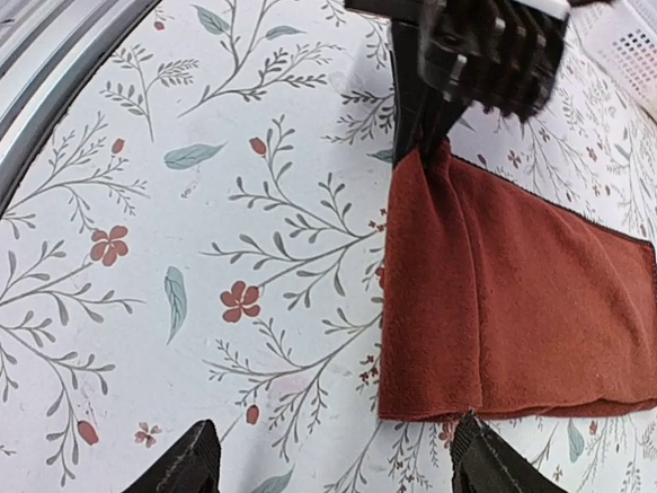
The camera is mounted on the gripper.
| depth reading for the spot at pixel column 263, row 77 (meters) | 0.200 |
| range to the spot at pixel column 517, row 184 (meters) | 0.247 |
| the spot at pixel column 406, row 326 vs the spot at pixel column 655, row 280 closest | spot at pixel column 406, row 326 |
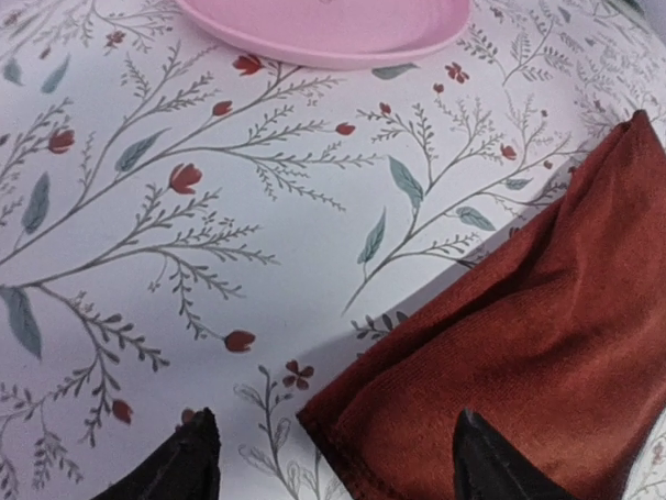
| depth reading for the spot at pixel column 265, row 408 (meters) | 0.134 |
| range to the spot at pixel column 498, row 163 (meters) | 0.191 |
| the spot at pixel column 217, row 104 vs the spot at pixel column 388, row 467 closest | spot at pixel column 388, row 467 |
